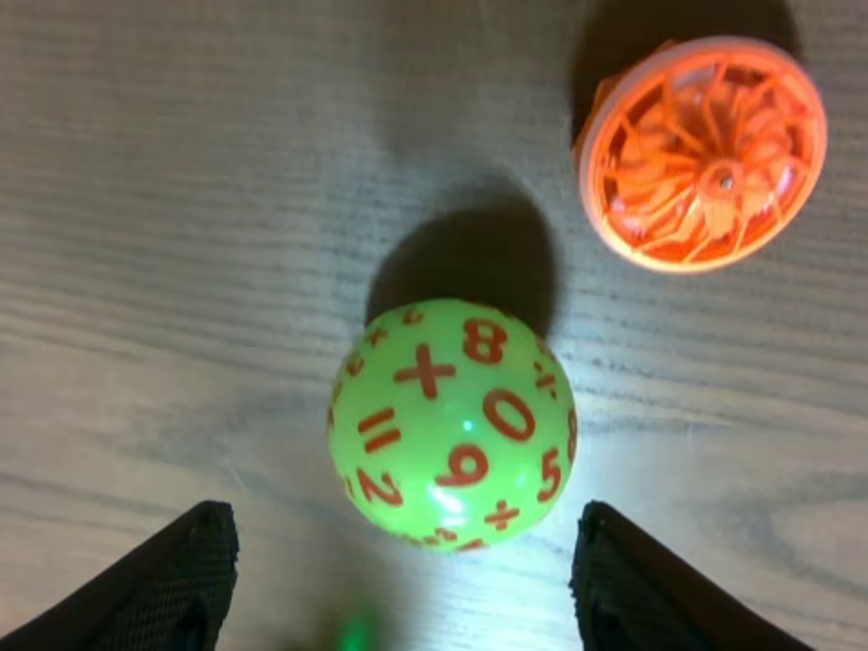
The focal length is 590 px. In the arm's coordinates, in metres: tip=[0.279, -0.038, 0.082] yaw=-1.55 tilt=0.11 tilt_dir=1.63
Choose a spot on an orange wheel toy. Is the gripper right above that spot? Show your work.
Orange wheel toy: pixel (700, 154)
Spot straight below the gripper: (408, 401)
Error right in the picture ≈ 0.060 m
Error up in the picture ≈ 0.050 m
Picture right, in the arm's axes = (cos(yaw), sin(yaw)) = (cos(-1.55), sin(-1.55)) = (0.021, -1.000)
Picture up, in the arm's axes = (-sin(yaw), cos(yaw)) = (1.000, 0.021)
Move = error right * picture right + error up * picture up = 0.060 * (0.021, -1.000) + 0.050 * (1.000, 0.021) = (0.051, -0.059) m
New position = tip + move = (0.279, -0.038) + (0.051, -0.059) = (0.330, -0.097) m
Length of the move = sqrt(0.051^2 + (-0.059)^2) = 0.078 m
Lined up (within 0.02 m)? 0.078 >= 0.02, so no
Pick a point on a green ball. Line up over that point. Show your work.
Green ball: pixel (454, 425)
Spot straight below the gripper: (408, 401)
Error right in the picture ≈ 0.010 m
Error up in the picture ≈ -0.003 m
Picture right, in the arm's axes = (cos(yaw), sin(yaw)) = (cos(-1.55), sin(-1.55)) = (0.021, -1.000)
Picture up, in the arm's axes = (-sin(yaw), cos(yaw)) = (1.000, 0.021)
Move = error right * picture right + error up * picture up = 0.010 * (0.021, -1.000) + (-0.003) * (1.000, 0.021) = (-0.003, -0.010) m
New position = tip + move = (0.279, -0.038) + (-0.003, -0.010) = (0.276, -0.048) m
Length of the move = sqrt((-0.003)^2 + (-0.010)^2) = 0.010 m
Lined up already (within 0.02 m)? 0.010 < 0.02, so yes
